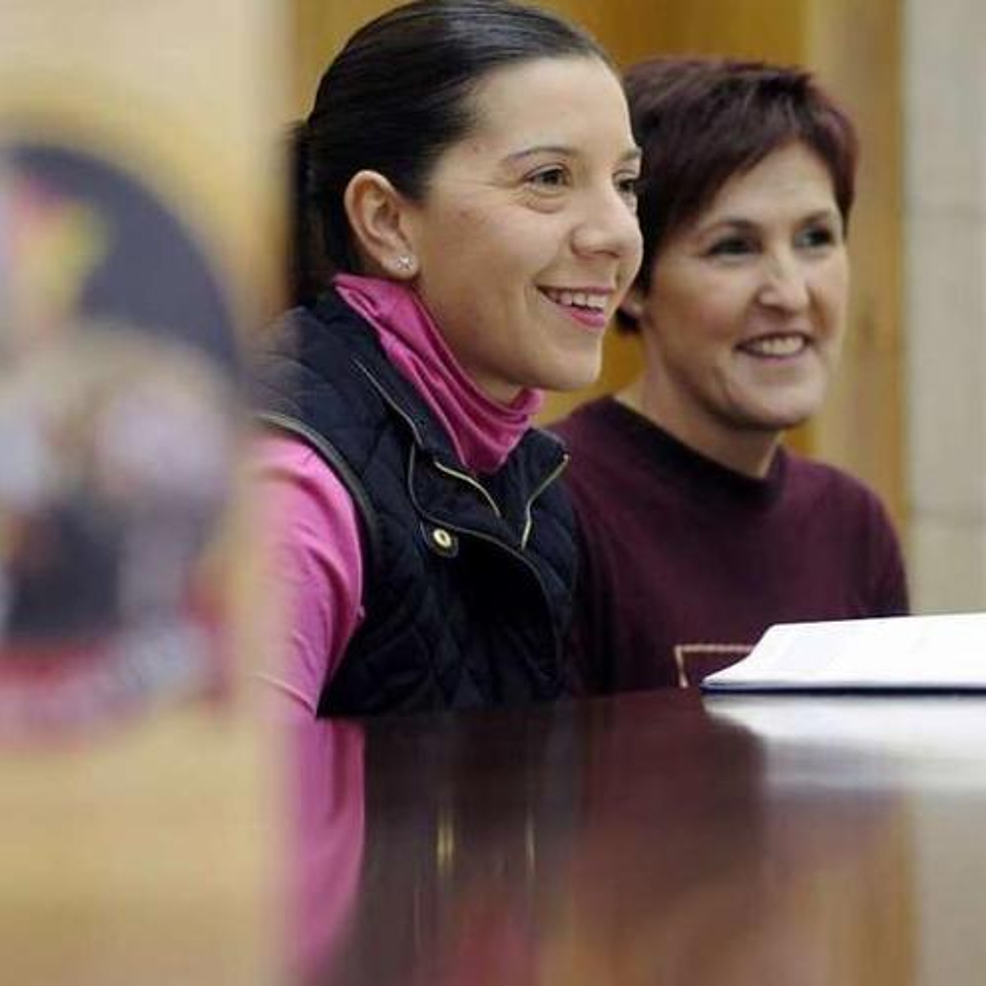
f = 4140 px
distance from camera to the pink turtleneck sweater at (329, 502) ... 2.51 metres
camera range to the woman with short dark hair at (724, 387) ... 3.37 metres
